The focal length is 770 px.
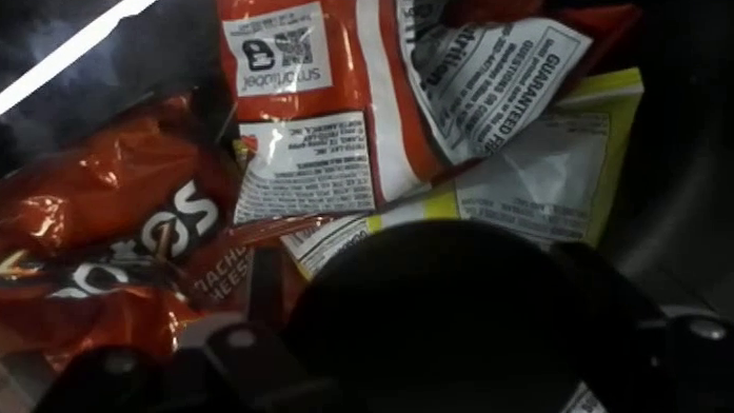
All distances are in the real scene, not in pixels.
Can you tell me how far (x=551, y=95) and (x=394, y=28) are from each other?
47mm

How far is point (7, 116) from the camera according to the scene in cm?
25.4

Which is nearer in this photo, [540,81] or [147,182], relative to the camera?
[540,81]

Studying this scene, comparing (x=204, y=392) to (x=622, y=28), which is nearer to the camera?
(x=204, y=392)

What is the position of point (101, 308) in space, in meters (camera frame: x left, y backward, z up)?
(0.081, -0.228, -0.031)

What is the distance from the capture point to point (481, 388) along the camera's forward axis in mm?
155

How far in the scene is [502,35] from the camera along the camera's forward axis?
0.202 meters

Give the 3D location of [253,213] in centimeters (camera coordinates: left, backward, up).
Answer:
(3.6, -23.6, -0.2)

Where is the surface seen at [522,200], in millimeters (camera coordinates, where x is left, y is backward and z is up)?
(-45, -231, 2)

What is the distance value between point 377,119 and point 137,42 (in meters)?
0.094

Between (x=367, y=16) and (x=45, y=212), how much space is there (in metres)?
0.113

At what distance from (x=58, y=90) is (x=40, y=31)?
21mm

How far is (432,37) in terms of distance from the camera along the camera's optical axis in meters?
0.204

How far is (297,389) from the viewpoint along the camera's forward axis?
0.100 metres

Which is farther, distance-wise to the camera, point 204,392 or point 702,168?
point 702,168

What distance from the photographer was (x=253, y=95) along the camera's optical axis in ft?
0.727

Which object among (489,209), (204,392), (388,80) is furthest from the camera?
(489,209)

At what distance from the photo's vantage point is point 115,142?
23.7 centimetres

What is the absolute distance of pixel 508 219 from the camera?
0.229m

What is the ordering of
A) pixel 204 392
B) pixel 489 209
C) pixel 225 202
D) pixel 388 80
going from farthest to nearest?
pixel 225 202, pixel 489 209, pixel 388 80, pixel 204 392

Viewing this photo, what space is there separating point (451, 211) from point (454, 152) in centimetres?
2.2

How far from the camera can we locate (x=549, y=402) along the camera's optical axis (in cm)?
15.7

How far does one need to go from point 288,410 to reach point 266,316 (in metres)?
0.042
